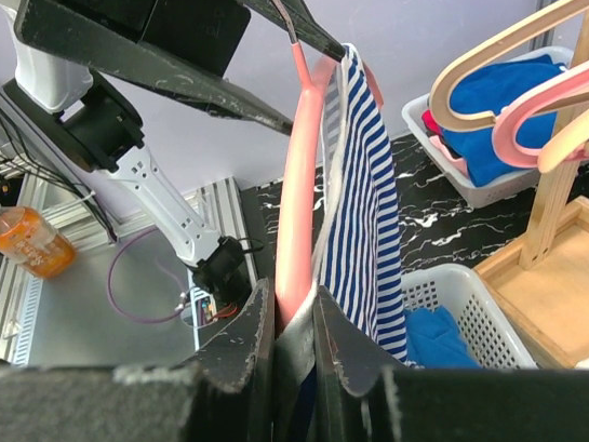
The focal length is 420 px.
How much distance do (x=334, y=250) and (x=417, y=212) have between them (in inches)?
25.81

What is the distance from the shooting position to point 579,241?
0.657m

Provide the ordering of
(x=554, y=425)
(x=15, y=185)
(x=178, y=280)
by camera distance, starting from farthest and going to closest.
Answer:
(x=15, y=185) → (x=178, y=280) → (x=554, y=425)

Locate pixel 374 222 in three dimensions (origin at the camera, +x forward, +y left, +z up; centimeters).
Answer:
(21.3, -4.0, -0.1)

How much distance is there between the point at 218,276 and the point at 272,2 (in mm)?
527

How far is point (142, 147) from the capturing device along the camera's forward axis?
556 mm

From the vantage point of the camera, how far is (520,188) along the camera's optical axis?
2.369ft

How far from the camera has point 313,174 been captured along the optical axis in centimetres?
15.4

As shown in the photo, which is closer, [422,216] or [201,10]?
[201,10]

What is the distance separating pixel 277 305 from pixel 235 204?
2.668ft

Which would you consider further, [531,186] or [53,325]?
[53,325]

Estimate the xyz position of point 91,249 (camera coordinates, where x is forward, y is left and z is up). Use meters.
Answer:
(0.949, 0.455, -0.063)

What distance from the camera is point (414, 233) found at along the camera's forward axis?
755 millimetres

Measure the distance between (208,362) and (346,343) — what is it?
2.9cm

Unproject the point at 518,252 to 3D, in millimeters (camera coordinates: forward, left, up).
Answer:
(631, -339, -48)

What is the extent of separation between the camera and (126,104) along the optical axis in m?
0.532

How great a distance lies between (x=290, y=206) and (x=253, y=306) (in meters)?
0.040

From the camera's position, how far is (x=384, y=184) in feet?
0.747

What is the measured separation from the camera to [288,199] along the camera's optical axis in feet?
0.471

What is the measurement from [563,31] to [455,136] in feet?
1.264

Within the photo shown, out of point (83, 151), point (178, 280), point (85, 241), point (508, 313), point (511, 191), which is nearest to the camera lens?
point (83, 151)

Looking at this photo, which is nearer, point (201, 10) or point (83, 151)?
point (201, 10)

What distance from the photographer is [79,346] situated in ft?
2.582
